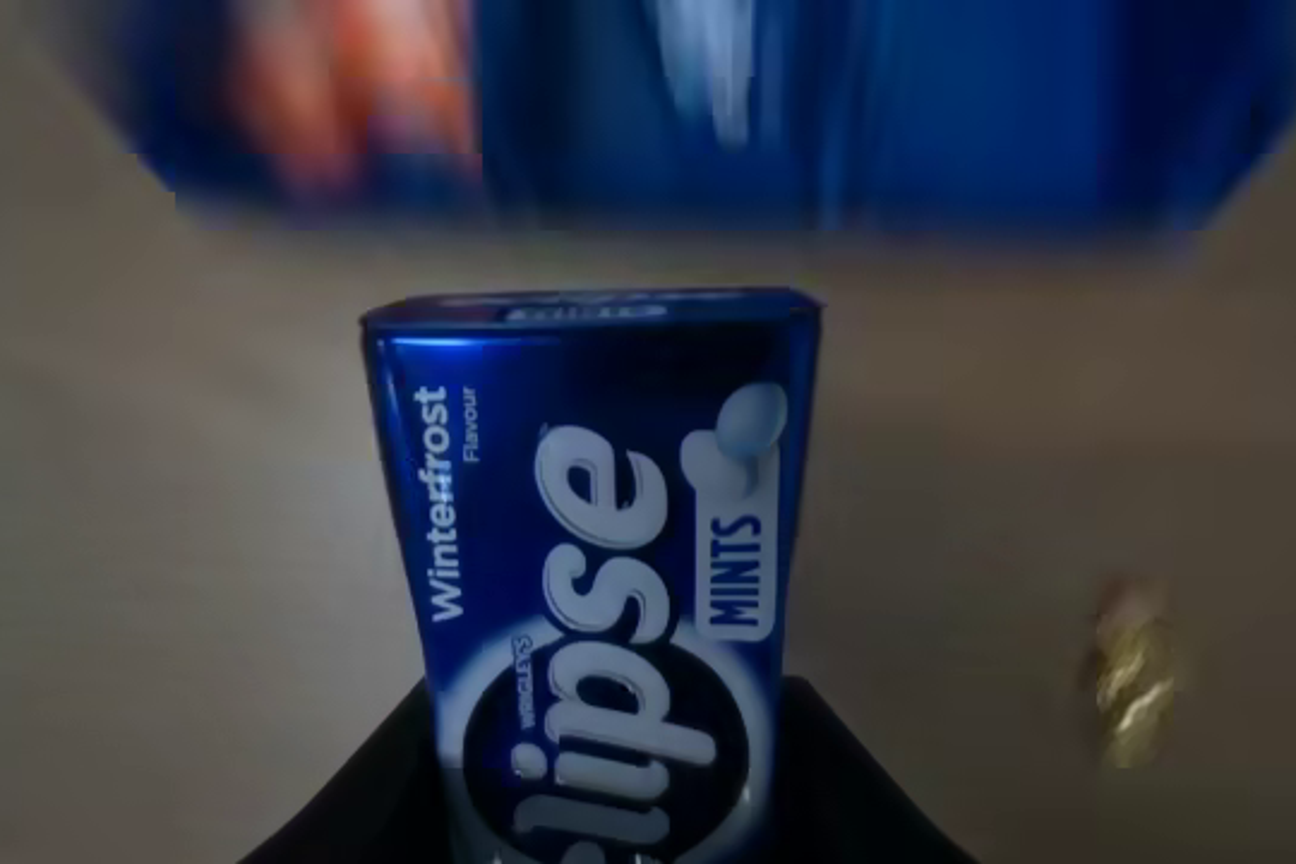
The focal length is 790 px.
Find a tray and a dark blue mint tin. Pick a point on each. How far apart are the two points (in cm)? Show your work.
Tray: at (949, 121), depth ≈ 24.3 cm
Dark blue mint tin: at (601, 603), depth ≈ 6.5 cm
Gap across the image ≈ 15.1 cm
Depth gap = 24.3 − 6.5 = 17.8 cm
Total distance = √(gap across the image² + depth gap²) = √(15.1² + 17.8²) = 23.3 cm
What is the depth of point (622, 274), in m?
0.258
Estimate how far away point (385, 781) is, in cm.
6.4
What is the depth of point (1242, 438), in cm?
25.0
